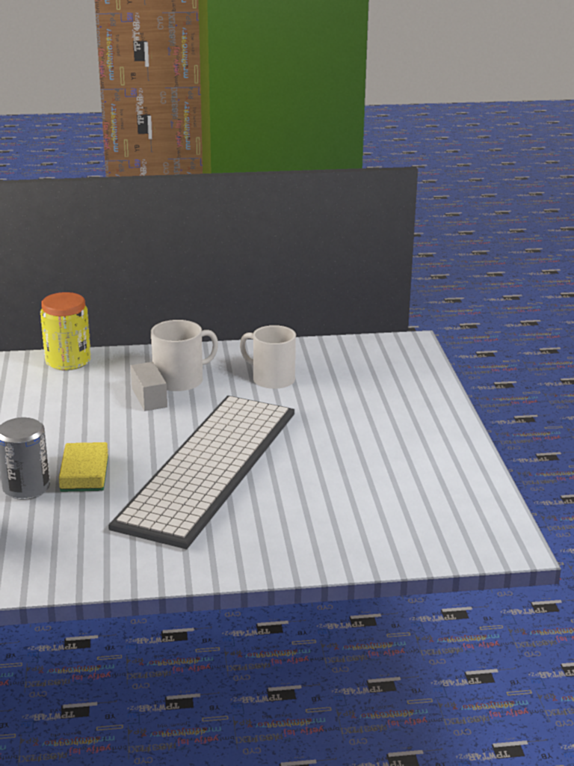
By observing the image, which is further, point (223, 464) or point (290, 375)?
point (290, 375)

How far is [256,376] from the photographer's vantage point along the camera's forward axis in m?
2.237

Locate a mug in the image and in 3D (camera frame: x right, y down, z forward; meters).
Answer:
[272, 356], at (-0.026, -0.048, 2.199)

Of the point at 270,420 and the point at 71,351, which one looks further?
the point at 71,351

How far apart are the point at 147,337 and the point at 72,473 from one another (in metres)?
0.774

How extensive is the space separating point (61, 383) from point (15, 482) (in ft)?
1.275

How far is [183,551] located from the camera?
5.860 feet

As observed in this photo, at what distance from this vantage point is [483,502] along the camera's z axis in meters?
1.907

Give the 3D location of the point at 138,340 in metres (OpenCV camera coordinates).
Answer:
(-0.322, -0.092, 2.651)

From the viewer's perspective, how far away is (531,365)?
3.886 meters

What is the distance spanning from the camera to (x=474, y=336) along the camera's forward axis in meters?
4.070

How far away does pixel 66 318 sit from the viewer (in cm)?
223.3

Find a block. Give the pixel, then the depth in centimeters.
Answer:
(149, 386), 213.2 centimeters

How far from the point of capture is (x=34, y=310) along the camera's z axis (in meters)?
2.588

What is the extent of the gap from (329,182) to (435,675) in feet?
3.494

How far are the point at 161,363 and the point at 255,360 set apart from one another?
172 mm

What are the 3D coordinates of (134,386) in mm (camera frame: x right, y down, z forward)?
(-275, 6, 2202)

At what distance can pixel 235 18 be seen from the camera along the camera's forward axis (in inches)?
135.54

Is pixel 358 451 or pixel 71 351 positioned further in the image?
pixel 71 351
